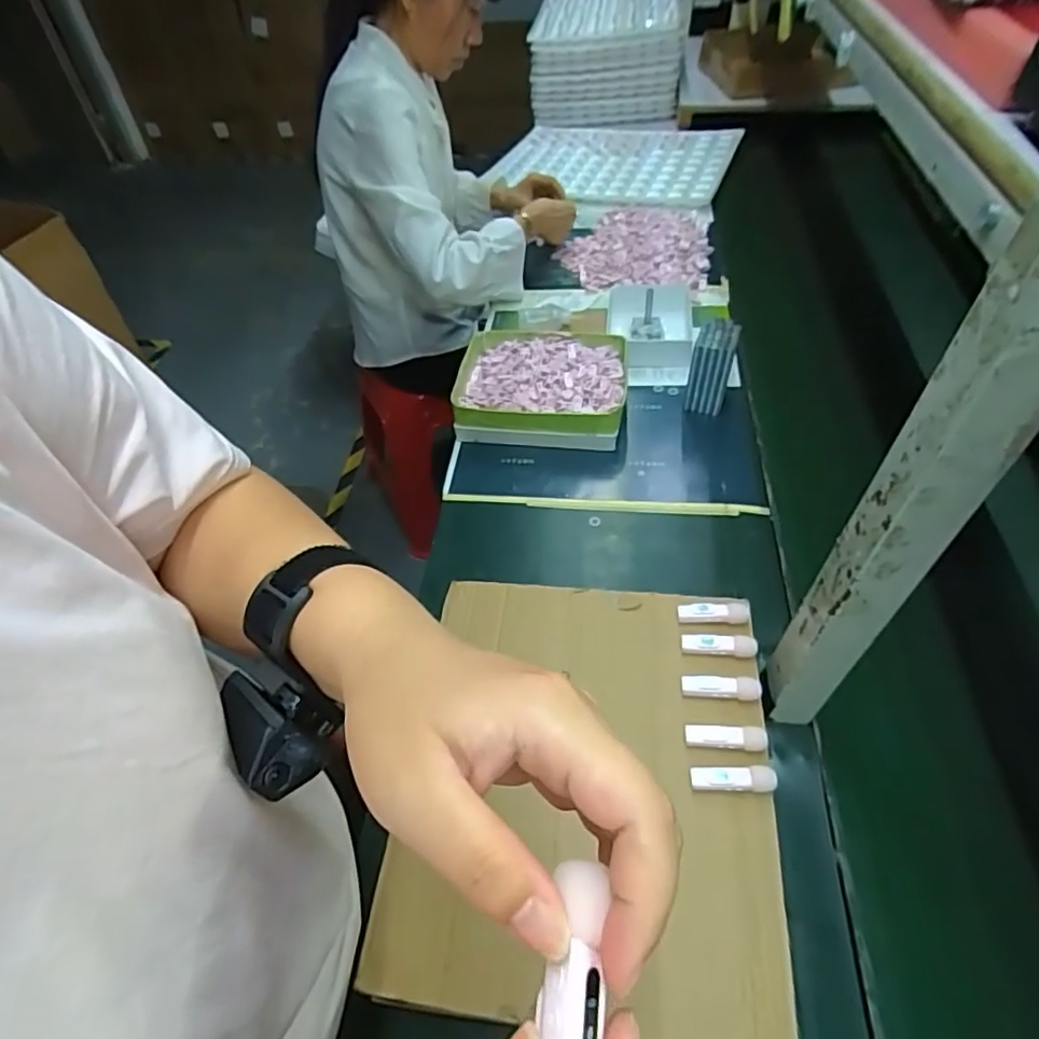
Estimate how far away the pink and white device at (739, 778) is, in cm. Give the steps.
Opposite edges: (690, 780), (777, 780)
Real span ~ 6.9 cm
Apparent span = 777 - 690 = 87 px
Focal length ~ 630 px
Depth = focal length * real span / apparent span = 630 * 6.9 / 87 = 50.0 cm
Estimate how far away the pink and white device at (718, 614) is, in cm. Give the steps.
Opposite edges: (677, 613), (750, 613)
Real span ~ 6.9 cm
Apparent span = 750 - 677 = 73 px
Depth = focal length * real span / apparent span = 630 * 6.9 / 73 = 59.5 cm
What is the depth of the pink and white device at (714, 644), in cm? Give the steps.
Opposite edges: (680, 644), (758, 647)
Real span ~ 7.1 cm
Apparent span = sqrt((758 - 680)**2 + (647 - 644)**2) = 78 px
Depth = focal length * real span / apparent span = 630 * 7.1 / 78 = 57.3 cm
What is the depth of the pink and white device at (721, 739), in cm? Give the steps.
Opposite edges: (684, 737), (767, 740)
Real span ~ 6.9 cm
Apparent span = sqrt((767 - 684)**2 + (740 - 737)**2) = 83 px
Depth = focal length * real span / apparent span = 630 * 6.9 / 83 = 52.4 cm
